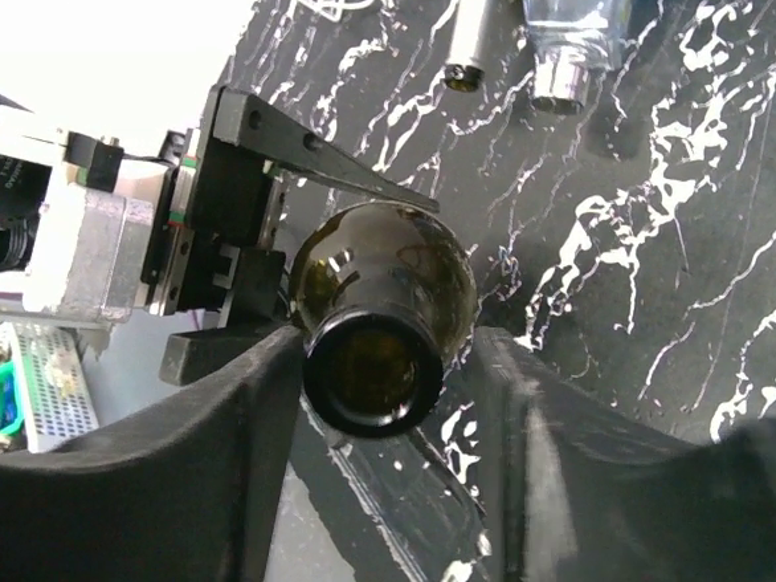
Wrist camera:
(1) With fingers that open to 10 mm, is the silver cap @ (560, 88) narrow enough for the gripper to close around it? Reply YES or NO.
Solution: NO
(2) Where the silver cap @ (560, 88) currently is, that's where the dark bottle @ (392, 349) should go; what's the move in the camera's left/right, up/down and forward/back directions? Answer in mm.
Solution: Right by 91 mm, then up by 126 mm, then forward by 222 mm
